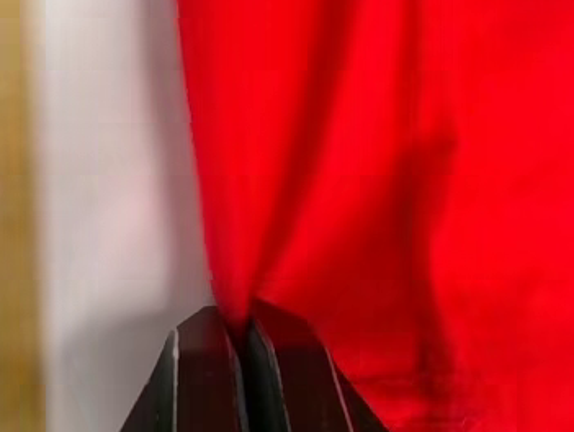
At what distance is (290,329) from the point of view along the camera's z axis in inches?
3.13

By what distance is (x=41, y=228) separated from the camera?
0.330 ft

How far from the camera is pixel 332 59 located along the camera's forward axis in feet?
0.349

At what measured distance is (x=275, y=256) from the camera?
0.318 feet

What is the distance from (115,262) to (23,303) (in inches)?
0.63

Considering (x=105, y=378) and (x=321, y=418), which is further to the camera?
(x=105, y=378)

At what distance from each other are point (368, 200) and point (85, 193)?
1.81 inches

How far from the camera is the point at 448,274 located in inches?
4.09

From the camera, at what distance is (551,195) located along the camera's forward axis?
11.4cm

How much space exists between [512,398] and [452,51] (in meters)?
0.057

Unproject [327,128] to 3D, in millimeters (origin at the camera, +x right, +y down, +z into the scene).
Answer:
(6, -14, 103)

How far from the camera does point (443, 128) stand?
0.109 m

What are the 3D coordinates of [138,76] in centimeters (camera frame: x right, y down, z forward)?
(-2.6, -2.4, 11.0)

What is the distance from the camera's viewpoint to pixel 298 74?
4.14 inches

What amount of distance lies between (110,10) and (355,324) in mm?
68

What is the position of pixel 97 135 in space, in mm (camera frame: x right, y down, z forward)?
(-32, -14, 106)

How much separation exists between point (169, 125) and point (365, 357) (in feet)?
0.162

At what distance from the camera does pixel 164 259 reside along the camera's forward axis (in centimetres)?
10.5

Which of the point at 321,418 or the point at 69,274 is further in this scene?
the point at 69,274

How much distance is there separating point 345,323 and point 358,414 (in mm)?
30

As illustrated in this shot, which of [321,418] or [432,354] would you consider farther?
[432,354]
